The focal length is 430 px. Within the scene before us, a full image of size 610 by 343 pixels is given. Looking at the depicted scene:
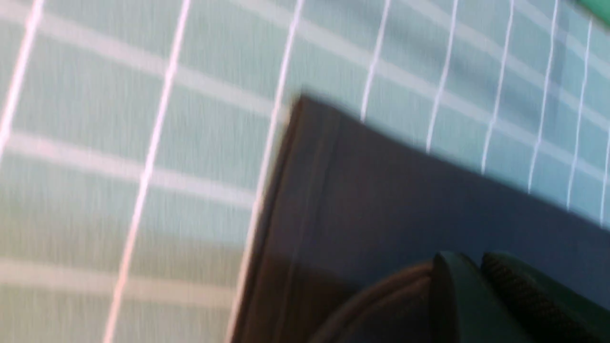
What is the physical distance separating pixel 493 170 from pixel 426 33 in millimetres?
96

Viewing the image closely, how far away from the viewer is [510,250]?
0.913 feet

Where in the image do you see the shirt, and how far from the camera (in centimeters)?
(405,190), 23.1 centimeters

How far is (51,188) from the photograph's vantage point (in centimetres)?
14.9

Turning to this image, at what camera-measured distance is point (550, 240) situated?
0.301 meters

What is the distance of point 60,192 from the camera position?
15.0cm

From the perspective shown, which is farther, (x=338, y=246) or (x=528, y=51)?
(x=528, y=51)

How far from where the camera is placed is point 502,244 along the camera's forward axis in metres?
0.274

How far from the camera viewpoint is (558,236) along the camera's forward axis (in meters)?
0.306

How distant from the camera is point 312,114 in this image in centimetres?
20.0

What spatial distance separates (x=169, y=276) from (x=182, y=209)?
0.026m

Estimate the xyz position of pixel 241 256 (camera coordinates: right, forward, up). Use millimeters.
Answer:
(-28, 184, -34)

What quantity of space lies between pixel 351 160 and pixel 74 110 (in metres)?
0.121

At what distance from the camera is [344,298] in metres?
0.213

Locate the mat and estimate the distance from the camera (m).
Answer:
(96, 143), 0.156 m

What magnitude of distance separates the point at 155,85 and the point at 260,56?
0.048 meters

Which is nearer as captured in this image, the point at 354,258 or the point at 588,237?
the point at 354,258

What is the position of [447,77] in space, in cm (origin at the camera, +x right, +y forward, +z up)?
(8.1, 24.8, 5.7)

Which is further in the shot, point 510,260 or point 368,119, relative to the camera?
point 368,119
